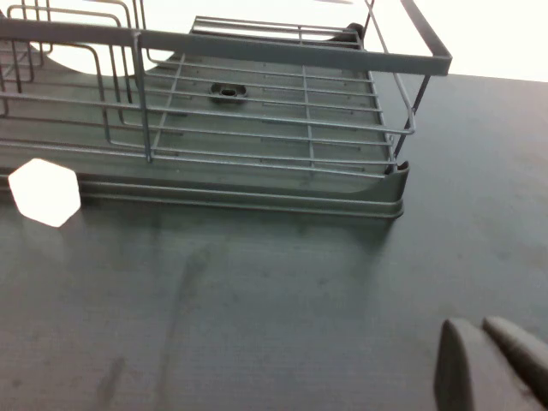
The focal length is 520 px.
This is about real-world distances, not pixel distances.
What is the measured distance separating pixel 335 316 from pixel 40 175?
23.1 centimetres

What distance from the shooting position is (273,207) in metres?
0.433

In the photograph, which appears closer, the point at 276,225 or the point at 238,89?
the point at 276,225

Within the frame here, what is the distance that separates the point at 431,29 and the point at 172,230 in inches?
10.59

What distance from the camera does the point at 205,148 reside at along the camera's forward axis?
1.510ft

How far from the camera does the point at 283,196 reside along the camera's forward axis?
0.432 metres

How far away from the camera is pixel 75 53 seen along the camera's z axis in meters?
0.522

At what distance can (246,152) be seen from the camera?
1.516ft

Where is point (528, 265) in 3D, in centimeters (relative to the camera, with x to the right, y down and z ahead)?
(20.6, 3.8, 42.1)

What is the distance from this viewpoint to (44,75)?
511 millimetres

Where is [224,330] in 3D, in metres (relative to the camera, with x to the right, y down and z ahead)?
(-0.031, 0.073, 0.335)

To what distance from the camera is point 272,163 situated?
0.453 meters

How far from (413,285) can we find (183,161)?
211mm

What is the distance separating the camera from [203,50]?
0.347 metres

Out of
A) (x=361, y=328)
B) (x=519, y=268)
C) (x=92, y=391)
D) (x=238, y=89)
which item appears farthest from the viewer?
(x=238, y=89)

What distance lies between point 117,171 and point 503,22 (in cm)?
56.8

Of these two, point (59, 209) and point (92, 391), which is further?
point (59, 209)

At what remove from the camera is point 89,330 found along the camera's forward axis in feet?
1.064

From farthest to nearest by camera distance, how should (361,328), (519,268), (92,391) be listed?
(519,268) > (361,328) > (92,391)

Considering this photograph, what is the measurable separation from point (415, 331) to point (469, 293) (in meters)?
0.063

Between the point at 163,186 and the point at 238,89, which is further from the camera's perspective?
the point at 238,89

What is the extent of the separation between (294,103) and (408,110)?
135 mm

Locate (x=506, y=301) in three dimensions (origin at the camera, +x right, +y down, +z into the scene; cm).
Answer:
(17.3, 6.2, 38.7)
